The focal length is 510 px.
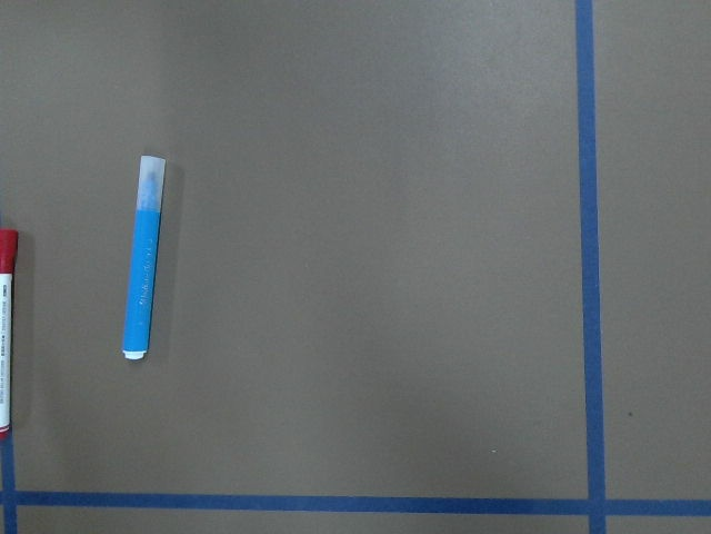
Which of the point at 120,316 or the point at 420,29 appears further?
the point at 120,316

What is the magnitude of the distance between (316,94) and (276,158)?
49 mm

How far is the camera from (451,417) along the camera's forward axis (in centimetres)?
32.5

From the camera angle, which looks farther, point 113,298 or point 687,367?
point 113,298

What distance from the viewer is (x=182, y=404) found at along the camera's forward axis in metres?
0.345

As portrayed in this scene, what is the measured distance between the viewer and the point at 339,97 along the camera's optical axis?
0.332 m

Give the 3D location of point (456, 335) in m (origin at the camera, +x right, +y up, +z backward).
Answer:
(0.063, -0.044, -0.324)

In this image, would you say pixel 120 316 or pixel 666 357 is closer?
pixel 666 357

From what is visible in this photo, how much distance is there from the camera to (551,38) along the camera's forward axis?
31.6cm

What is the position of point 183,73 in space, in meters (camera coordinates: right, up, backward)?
(-0.115, 0.128, -0.344)

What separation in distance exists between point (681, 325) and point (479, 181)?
14.9cm

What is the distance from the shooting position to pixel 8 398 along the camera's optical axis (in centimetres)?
35.5

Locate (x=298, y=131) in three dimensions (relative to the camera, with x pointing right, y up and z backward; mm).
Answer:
(-38, 87, -335)

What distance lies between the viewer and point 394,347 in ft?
1.078

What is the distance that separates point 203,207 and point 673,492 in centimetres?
34.5

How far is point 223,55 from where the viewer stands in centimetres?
34.0

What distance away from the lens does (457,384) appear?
1.064ft

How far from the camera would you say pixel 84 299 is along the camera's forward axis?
0.353 m

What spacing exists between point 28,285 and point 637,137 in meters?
0.413

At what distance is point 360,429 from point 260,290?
0.111 m

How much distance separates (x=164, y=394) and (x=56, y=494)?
0.357ft
